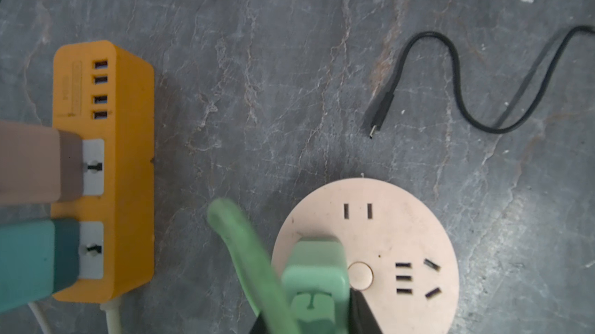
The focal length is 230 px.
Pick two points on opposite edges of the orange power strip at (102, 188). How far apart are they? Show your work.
Real size ~ 15.7 cm
Edge pixels: (102, 41), (102, 302)
Size in the image = 302 - 41 = 261 px
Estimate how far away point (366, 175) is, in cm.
15.6
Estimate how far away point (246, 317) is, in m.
0.164
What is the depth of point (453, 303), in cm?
11.9
